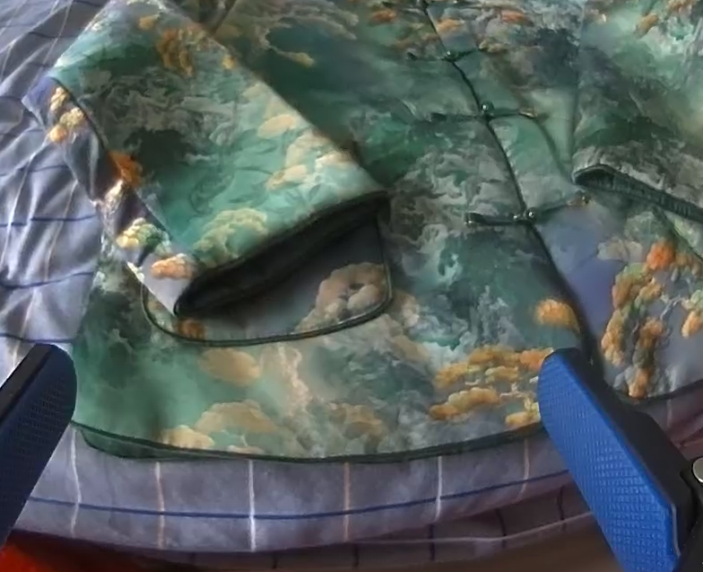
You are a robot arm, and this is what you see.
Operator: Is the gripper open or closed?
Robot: The gripper is open, with its two fingers held wide apart.
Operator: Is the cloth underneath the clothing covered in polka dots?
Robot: No, the cloth underneath has a pattern of crossing lines, not polka dots.
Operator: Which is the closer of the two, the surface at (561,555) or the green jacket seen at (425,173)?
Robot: The green jacket seen at (425,173)
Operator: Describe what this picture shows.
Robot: A green jacket with a cloud-like pattern and knotted front fastenings lies on a blue-grey checked sheet, with two blue gripper fingers reaching in from the sides.
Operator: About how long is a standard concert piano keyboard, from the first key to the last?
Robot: It is about 1.2 metres long.
